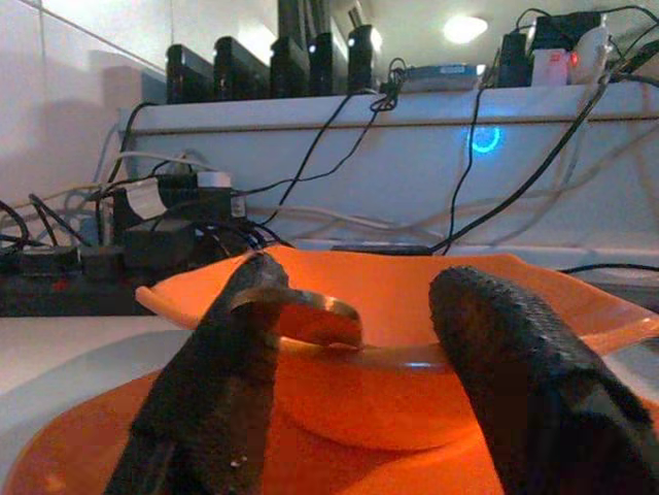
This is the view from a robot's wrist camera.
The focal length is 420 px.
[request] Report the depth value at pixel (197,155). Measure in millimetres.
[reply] 650 mm
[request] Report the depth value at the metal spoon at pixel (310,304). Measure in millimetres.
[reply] 76 mm
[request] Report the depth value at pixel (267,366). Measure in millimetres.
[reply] 81 mm
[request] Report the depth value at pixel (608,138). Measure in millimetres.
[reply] 501 mm
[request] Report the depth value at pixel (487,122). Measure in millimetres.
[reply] 535 mm
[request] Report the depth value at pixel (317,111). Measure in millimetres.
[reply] 574 mm
